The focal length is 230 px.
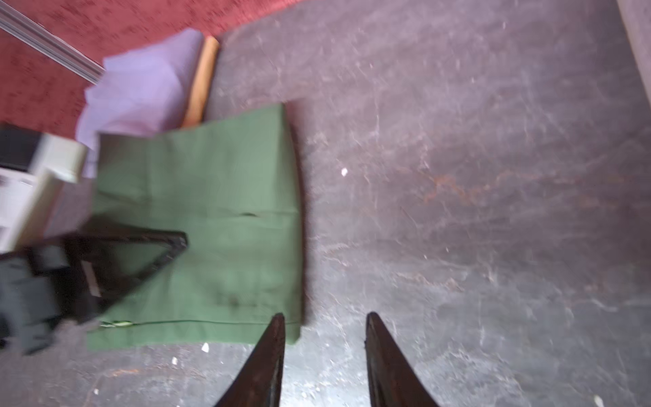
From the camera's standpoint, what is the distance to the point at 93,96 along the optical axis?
38.4cm

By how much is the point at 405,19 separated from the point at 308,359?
1.198 ft

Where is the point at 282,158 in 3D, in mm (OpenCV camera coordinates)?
(-42, -39, 245)

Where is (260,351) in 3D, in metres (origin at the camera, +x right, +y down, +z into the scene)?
(-0.019, 0.046, 0.072)

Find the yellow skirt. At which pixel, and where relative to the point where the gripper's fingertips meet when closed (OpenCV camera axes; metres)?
(202, 80), offset (-0.194, -0.230, 0.283)

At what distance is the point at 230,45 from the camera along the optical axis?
0.407 metres

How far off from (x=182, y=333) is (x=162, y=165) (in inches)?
6.20

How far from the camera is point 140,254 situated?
0.692 ft

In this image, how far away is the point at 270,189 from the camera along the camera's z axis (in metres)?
0.237

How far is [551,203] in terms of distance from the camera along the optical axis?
0.176m

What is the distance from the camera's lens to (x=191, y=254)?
229 mm

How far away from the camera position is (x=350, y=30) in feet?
1.005

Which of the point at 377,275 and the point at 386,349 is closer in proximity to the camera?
the point at 386,349

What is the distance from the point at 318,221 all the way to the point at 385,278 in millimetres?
85

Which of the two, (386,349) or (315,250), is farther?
(315,250)

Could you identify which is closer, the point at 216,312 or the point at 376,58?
the point at 216,312

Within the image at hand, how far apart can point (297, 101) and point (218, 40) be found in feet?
0.828

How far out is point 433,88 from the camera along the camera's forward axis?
9.40 inches
